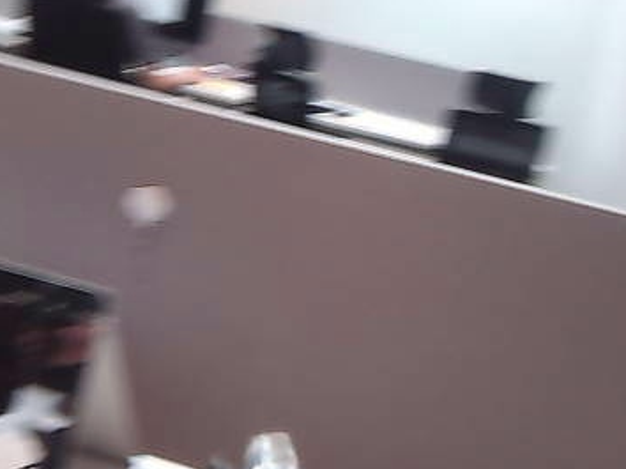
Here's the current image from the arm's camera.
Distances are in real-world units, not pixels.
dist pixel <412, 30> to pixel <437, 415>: 2784 millimetres.
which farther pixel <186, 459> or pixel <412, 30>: Pixel <412, 30>.
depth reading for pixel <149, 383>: 732 millimetres.
